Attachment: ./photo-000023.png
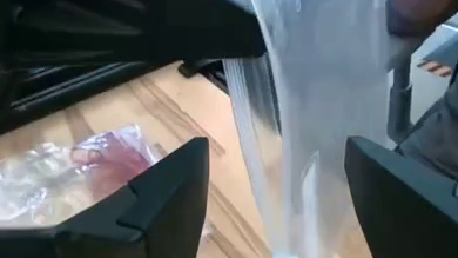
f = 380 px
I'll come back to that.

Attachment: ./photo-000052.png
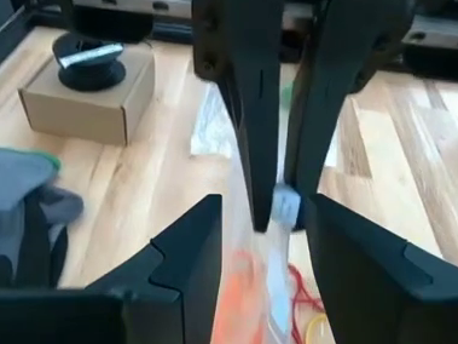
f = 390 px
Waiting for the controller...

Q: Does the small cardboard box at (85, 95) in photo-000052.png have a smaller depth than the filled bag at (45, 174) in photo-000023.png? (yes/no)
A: No
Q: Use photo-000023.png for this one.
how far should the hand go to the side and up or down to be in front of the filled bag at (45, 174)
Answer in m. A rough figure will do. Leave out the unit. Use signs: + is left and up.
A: [+0.19, -0.12]
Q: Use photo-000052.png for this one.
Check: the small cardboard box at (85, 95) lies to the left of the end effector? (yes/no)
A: Yes
